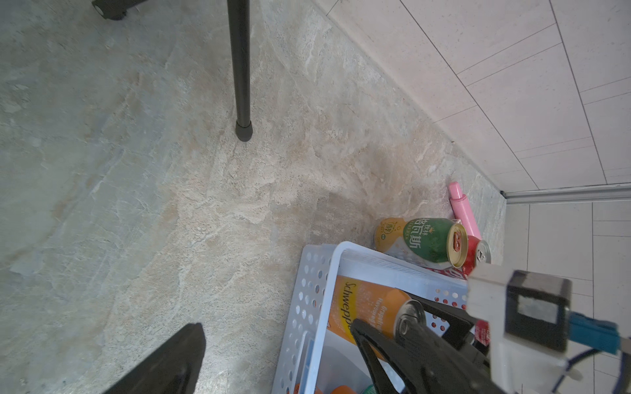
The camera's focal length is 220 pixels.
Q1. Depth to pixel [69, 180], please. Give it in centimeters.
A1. roughly 17.5 centimeters

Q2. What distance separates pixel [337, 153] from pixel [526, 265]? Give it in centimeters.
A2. roughly 72.8 centimeters

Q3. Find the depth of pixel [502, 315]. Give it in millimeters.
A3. roughly 145 millimeters

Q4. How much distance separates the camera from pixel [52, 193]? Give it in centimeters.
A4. roughly 16.9 centimeters

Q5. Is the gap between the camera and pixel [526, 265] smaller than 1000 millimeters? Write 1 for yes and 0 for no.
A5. 1

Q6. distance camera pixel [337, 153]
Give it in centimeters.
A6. roughly 32.6 centimeters

